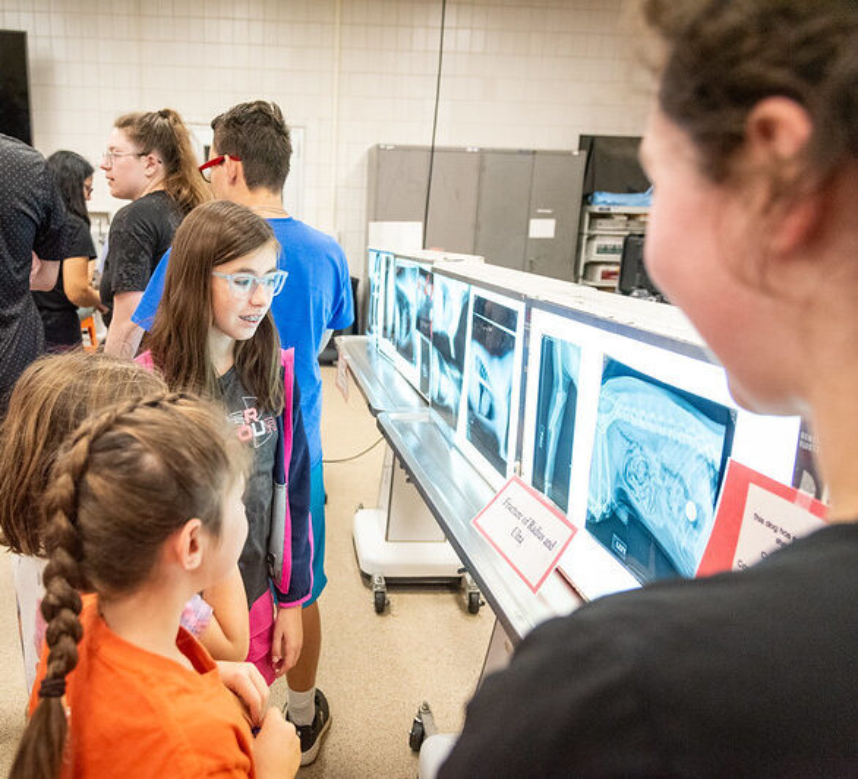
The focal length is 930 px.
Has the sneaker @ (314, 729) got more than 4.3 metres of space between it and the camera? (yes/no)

No.

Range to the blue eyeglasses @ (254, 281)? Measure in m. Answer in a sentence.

From the lens, the blue eyeglasses @ (254, 281) is about 1.84 metres away.

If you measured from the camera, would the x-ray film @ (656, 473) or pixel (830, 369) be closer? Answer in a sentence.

Of the x-ray film @ (656, 473) and pixel (830, 369), the lower depth value goes to pixel (830, 369).

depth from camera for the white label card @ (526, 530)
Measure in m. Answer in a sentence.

The depth of the white label card @ (526, 530) is 1.56 metres.

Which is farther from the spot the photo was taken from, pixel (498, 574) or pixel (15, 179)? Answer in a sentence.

Ranking pixel (498, 574) and pixel (15, 179) by depth, the farther comes out as pixel (15, 179).

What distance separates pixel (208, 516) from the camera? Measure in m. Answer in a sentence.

Pixel (208, 516) is at a depth of 1.35 metres.

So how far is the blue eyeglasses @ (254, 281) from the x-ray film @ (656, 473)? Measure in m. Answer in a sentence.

The x-ray film @ (656, 473) lies at a distance from the blue eyeglasses @ (254, 281) of about 0.89 metres.

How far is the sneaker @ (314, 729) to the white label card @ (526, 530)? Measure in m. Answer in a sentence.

The estimated distance from the white label card @ (526, 530) to the sneaker @ (314, 729) is 1.07 metres.

